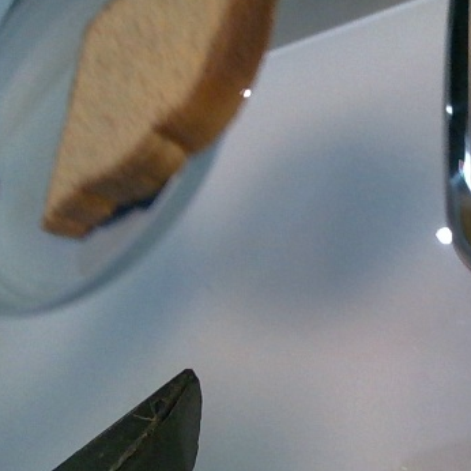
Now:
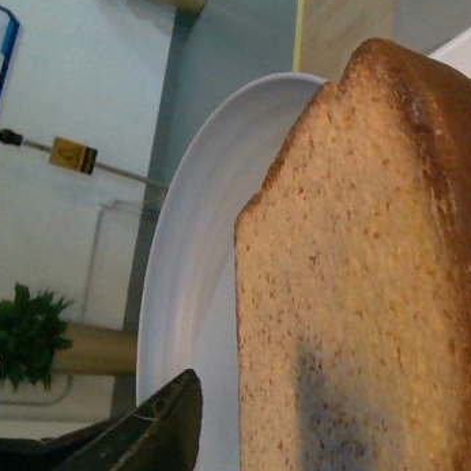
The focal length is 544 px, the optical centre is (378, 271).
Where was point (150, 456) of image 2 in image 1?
on the gripper
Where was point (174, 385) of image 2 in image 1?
on the gripper
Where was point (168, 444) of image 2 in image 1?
on the gripper
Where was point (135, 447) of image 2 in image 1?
on the gripper
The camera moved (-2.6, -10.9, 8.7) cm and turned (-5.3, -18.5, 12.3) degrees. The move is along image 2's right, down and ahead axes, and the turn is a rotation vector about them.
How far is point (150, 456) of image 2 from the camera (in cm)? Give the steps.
Match in image 1: it moves with the camera, so can't triangulate
Depth ≈ 7.9 cm
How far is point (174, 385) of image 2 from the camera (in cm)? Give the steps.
Match in image 1: it moves with the camera, so can't triangulate
Depth ≈ 9.3 cm
